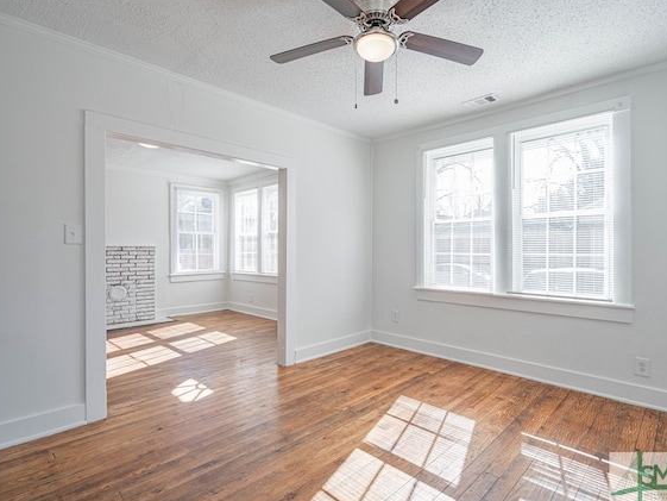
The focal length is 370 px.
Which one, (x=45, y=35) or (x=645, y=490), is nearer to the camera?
(x=645, y=490)

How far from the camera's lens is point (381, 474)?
6.67 feet

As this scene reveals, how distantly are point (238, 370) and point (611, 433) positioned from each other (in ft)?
10.4

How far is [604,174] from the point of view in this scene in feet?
9.90

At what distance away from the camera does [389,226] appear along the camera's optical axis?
15.3 feet

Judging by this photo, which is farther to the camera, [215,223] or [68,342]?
[215,223]

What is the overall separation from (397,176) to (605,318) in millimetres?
2641

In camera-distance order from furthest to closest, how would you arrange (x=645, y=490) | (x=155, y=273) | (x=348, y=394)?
(x=155, y=273) → (x=348, y=394) → (x=645, y=490)

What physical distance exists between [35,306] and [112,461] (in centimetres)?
114

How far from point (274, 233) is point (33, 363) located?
4.23 meters

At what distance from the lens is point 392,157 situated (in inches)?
182

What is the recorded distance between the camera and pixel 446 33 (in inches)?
96.1

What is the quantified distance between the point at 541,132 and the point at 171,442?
3958 mm

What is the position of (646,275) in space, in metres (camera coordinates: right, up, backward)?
(2.49, -0.20, -2.79)

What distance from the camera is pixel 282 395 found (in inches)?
123

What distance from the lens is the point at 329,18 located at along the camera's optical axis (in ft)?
7.58

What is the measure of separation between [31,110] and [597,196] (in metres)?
4.31

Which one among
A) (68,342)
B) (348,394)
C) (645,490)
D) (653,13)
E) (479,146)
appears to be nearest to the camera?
(645,490)

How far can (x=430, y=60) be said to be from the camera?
276cm

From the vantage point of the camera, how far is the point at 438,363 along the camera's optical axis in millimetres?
3920

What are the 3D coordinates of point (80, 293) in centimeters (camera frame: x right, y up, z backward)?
(-178, -30, -267)

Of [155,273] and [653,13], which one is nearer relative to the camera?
[653,13]

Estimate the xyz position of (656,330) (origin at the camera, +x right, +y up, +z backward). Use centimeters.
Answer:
(253, -62, -275)
